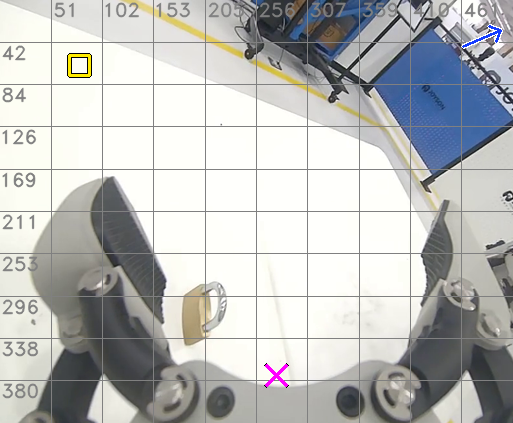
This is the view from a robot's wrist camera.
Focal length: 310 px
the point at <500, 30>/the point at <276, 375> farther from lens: point at <500, 30>
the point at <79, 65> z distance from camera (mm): 356
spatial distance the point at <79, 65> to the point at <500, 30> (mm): 7702
